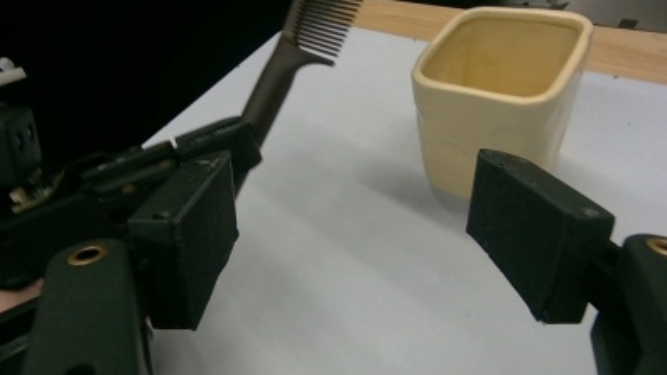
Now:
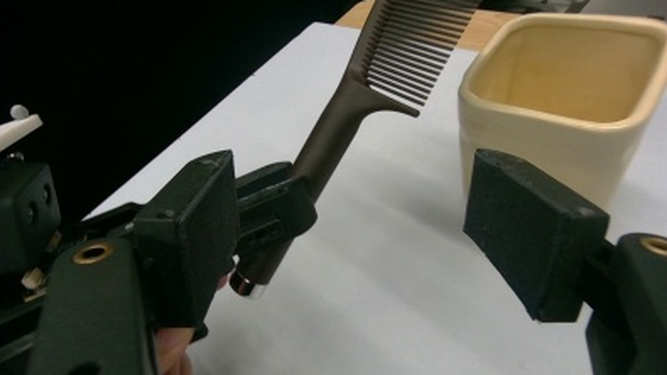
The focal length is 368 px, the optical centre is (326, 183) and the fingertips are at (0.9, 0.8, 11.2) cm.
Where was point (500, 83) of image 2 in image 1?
[455, 70]
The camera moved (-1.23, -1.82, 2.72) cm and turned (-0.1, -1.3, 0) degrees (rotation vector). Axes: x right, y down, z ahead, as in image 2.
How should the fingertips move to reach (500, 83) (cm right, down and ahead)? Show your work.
Same point in image 1: (455, 70)
Lens distortion: small
Without the rotation = (455, 70) rotated by (0.1, 1.3, 0) degrees = (465, 68)
Disparity in x = 465 - 500 = -35 px
Pixels from centre = 465 - 326 = 139 px
Depth = (focal length · move right - pixels from centre · move ahead) / disparity = (368 · (-1.23) - 139 · 2.72) / (-35) = (-452.64 - 378.08) / (-35) = -830.72 / (-35) = 23.7 cm
Right of the camera = (x - centre x) · depth / focal length = (500 - 326) · 23.7 / 368 = 11.2 cm
Down from the camera = (y - centre y) · depth / focal length = (83 - 183) · 23.7 / 368 = -6.4 cm
Offset = (right, down, depth) - fingertips = (11.2, -6.4, 23.7) - (0.9, 0.8, 11.2) = (10.3, -7.2, 12.5) cm
Between the fingers? no
